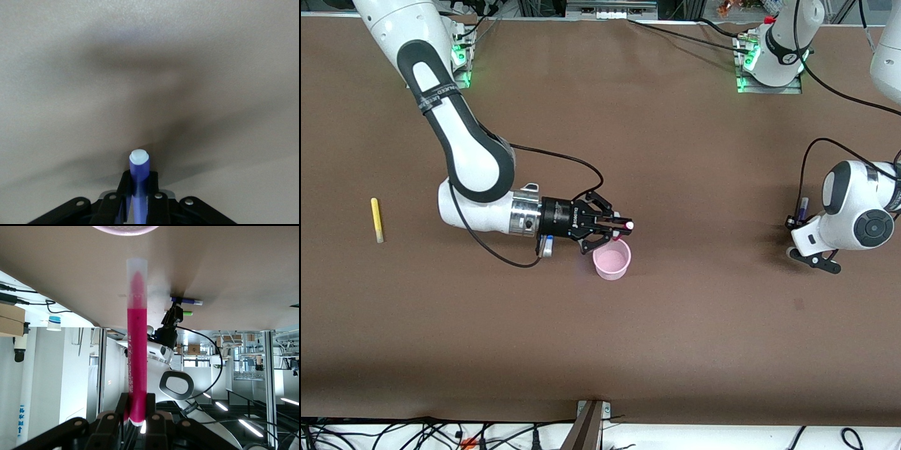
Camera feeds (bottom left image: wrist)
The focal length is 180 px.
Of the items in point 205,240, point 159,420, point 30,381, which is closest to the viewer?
point 159,420

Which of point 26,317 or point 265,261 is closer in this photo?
point 265,261

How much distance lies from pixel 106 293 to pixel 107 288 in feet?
0.14

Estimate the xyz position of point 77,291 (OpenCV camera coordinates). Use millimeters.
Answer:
(-242, -156, 594)

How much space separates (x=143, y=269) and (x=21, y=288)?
2.000 feet

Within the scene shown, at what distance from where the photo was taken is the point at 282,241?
0.33m

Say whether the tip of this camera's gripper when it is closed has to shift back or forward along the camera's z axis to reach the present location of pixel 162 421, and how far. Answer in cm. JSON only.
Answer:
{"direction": "back", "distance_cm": 5.0}

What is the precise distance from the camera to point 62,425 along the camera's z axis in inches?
4.25

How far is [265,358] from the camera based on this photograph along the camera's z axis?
4.240 feet

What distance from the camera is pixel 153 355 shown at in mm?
530

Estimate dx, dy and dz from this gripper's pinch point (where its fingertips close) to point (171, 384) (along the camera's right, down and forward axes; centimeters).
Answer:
(6.5, 6.3, 31.6)

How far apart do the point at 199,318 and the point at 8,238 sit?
0.78 meters

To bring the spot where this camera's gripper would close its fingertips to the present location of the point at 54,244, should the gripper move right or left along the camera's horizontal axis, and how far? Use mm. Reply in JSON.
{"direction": "left", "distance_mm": 179}

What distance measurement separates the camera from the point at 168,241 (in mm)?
338

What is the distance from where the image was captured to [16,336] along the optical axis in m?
0.83

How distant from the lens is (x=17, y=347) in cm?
119.1

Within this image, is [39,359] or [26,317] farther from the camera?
[39,359]

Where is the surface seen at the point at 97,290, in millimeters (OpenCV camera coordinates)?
(-172, -155, 581)

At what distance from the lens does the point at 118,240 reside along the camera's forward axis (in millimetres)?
338

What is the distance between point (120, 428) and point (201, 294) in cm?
55.3

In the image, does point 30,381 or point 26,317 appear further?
point 30,381

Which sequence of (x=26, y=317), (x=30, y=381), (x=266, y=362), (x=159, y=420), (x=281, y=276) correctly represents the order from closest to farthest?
(x=159, y=420)
(x=281, y=276)
(x=26, y=317)
(x=266, y=362)
(x=30, y=381)

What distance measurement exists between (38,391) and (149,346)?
2.42 metres

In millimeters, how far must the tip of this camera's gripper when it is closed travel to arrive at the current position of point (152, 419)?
51

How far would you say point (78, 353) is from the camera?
271.2 centimetres

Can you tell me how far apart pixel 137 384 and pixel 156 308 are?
649 mm

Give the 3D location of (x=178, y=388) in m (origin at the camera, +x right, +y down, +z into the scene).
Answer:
(0.073, 0.130, 0.472)
